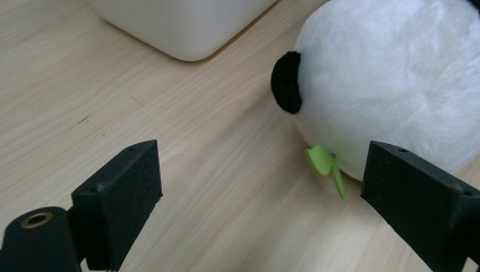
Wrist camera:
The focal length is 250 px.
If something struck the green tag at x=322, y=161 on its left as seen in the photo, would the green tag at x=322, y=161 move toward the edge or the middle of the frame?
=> The edge.
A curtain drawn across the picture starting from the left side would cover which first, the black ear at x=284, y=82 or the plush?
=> The black ear.
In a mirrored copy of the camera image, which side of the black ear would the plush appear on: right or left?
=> Left.
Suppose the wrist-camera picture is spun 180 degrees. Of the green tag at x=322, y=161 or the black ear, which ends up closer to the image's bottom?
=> The black ear.
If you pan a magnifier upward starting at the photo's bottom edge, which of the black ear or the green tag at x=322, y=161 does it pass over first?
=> The green tag.
